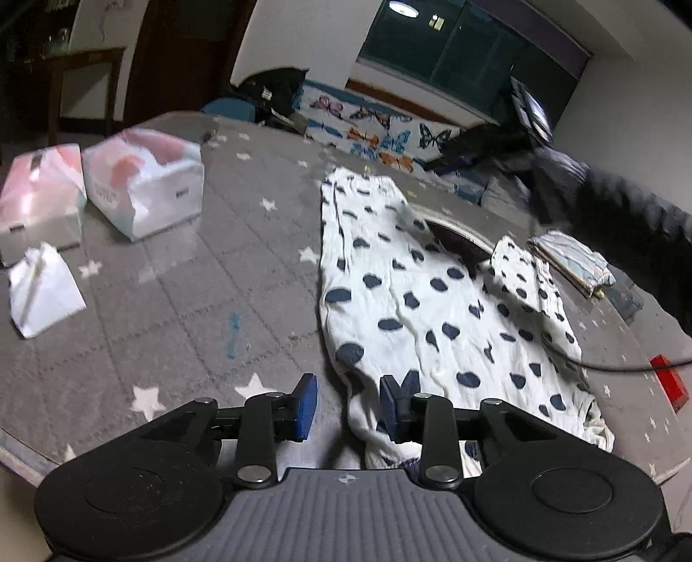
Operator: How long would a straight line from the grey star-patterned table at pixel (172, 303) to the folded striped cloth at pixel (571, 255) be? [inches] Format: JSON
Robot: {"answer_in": 30.9}
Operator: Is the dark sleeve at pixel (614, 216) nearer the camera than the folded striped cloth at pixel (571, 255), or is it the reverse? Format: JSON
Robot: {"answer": "dark sleeve"}
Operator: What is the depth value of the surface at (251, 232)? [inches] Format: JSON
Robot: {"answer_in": 11.7}
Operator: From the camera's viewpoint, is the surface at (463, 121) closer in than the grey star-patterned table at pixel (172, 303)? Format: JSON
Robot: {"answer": false}
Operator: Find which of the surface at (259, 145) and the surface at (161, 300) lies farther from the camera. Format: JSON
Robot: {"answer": "surface at (259, 145)"}
